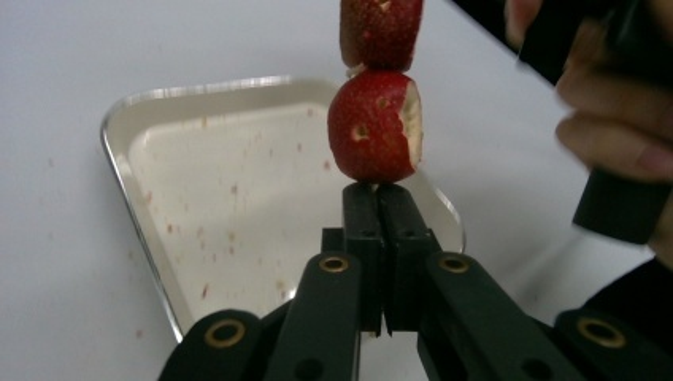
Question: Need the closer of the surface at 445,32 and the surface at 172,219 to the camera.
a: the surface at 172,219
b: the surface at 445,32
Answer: a

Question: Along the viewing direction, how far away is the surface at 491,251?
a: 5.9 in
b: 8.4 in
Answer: b

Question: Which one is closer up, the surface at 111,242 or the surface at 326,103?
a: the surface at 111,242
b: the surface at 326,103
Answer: a

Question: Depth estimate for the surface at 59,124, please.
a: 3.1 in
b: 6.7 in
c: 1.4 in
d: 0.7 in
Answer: b

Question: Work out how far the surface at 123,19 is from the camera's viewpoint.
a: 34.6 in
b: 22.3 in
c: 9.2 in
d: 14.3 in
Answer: c

